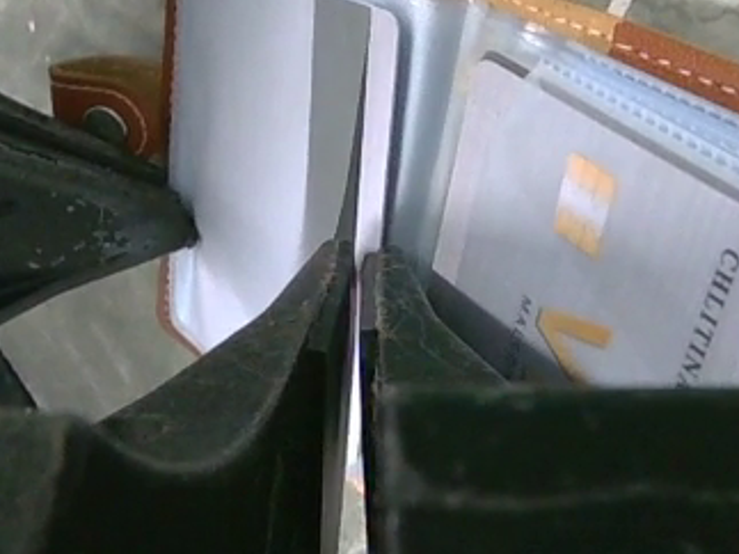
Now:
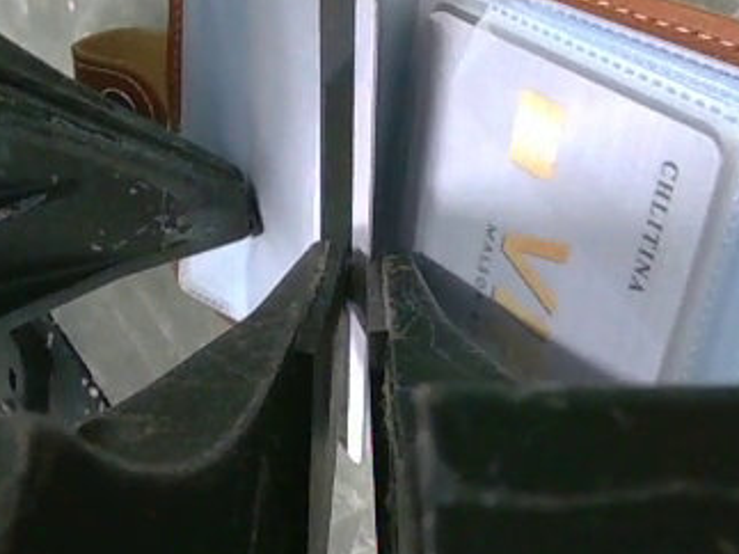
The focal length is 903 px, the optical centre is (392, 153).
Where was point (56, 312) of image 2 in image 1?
out of view
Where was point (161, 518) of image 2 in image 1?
on the gripper
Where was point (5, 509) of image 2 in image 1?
on the gripper
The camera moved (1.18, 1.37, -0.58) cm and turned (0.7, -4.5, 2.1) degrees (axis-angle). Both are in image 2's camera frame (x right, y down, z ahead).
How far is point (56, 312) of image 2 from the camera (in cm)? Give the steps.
Same point in image 1: out of view, so can't triangulate
Estimated depth ~ 30.8 cm
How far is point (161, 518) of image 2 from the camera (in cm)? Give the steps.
Same point in image 1: it moves with the camera, so can't triangulate
Estimated depth ~ 4.6 cm
